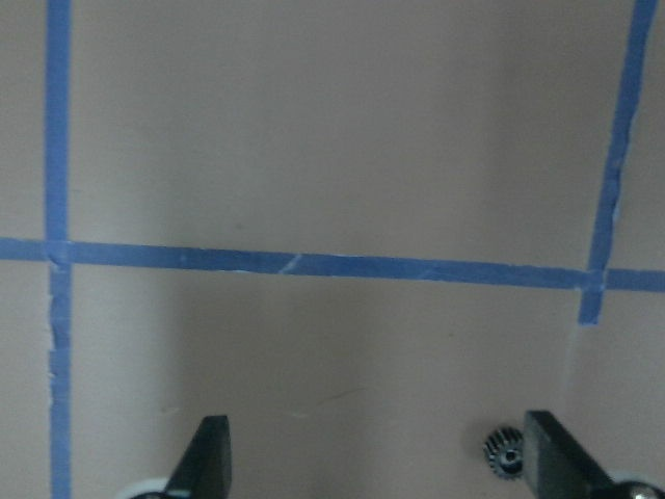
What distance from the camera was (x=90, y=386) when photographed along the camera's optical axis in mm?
224

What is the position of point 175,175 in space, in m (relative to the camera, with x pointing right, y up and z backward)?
(-0.070, 0.033, -0.210)

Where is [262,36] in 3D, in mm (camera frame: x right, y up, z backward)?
(-31, 90, -202)

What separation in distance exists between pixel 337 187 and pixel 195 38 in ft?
0.28

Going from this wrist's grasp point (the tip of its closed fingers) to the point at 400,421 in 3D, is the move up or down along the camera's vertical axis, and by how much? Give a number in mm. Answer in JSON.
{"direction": "down", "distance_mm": 23}

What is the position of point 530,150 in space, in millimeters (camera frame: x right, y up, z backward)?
(85, 44, -210)

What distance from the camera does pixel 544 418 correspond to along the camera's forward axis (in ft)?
0.45

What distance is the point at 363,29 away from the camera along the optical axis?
20.2 centimetres

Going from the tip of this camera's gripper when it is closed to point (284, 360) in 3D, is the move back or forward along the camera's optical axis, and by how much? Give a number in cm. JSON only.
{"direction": "forward", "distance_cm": 6.3}

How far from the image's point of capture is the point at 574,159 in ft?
0.69

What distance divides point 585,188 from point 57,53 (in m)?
0.23

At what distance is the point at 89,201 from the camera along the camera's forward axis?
8.30 inches

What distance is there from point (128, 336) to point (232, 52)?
0.439 feet

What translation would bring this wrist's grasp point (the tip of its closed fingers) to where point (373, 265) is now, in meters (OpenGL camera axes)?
(0.005, 0.051, -0.057)

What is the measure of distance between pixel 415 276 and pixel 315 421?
3.29 inches

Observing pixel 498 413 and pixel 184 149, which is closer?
pixel 184 149

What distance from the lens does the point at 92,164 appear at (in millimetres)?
208

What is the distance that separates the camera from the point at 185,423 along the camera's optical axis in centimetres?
22.7

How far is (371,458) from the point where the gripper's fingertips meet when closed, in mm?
83

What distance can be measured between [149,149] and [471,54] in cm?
14.3

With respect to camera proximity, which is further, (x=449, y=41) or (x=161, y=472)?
(x=161, y=472)

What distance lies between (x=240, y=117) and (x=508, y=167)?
11.8cm

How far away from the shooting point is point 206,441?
12.8 centimetres

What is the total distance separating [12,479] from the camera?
0.23 metres

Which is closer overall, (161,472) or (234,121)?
(234,121)
